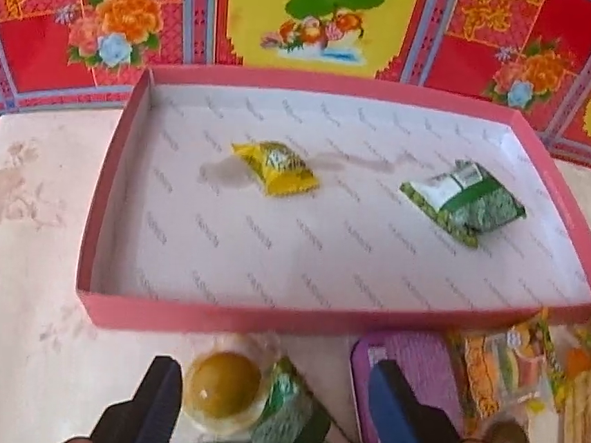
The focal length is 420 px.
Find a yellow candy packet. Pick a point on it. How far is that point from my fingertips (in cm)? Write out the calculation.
Where the fingertips would meet: at (272, 366), depth ~ 13.1 cm
Yellow candy packet: at (276, 166), depth ~ 23.6 cm
Forward = object depth - fingertip depth = 23.6 - 13.1 = 10.5 cm
Right of the fingertips ~ 0.2 cm
Down from the fingertips ~ -8.5 cm
Total distance = sqrt(forward**2 + right**2 + down**2) = sqrt(10.5**2 + 0.2**2 + (-8.5)**2) = 13.5 cm
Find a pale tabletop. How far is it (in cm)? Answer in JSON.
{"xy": [14, 374], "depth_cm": 15.8}
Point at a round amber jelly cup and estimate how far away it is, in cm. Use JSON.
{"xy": [222, 385], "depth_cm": 15.6}
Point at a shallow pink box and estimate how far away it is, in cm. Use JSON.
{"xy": [345, 318], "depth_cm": 17.6}
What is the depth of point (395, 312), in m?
0.17
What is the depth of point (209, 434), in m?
0.16
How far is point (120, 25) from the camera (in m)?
0.22
